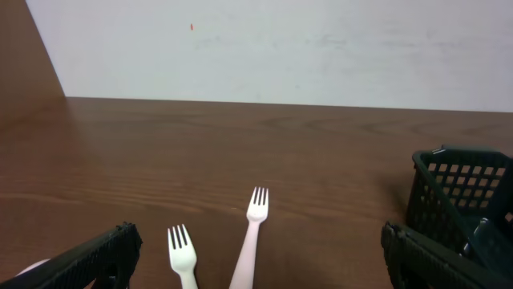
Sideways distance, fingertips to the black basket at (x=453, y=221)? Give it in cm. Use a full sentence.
The lateral offset of the black basket at (x=453, y=221) from the gripper fingertips is 16 centimetres to the right.
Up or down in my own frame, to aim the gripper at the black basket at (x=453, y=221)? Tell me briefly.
It's down.
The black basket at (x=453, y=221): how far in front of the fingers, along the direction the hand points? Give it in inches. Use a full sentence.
In the pointing direction, the distance still to close between the jaws and the black basket at (x=453, y=221) is 4 inches.
